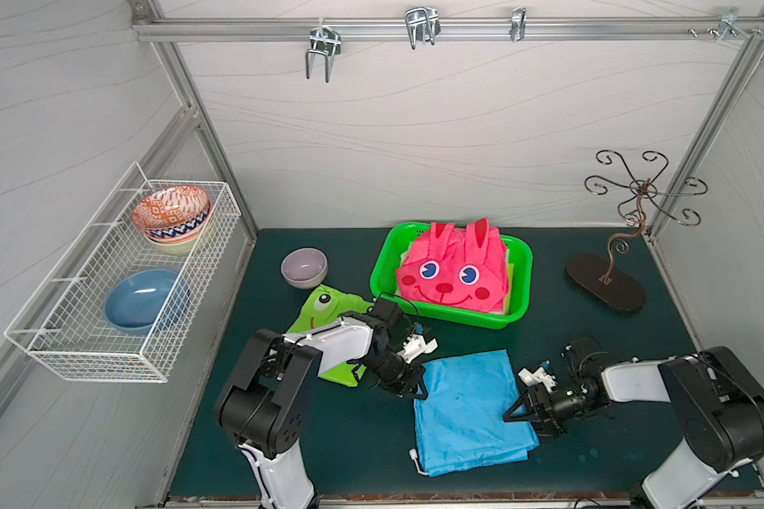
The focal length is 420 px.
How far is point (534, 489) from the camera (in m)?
0.801
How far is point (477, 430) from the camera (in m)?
0.845
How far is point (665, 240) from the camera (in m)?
1.245
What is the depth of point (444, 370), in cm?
92.9
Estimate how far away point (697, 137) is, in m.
1.025
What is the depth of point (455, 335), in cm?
105.7
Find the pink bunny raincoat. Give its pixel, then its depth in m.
(466, 268), 1.036 m
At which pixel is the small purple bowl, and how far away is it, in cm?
(304, 268), 110.6 cm
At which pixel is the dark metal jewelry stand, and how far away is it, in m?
(593, 279), 1.106 m
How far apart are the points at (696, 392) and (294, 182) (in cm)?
100.6
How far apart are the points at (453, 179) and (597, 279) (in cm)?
46.4
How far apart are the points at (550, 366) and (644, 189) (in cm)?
41.7
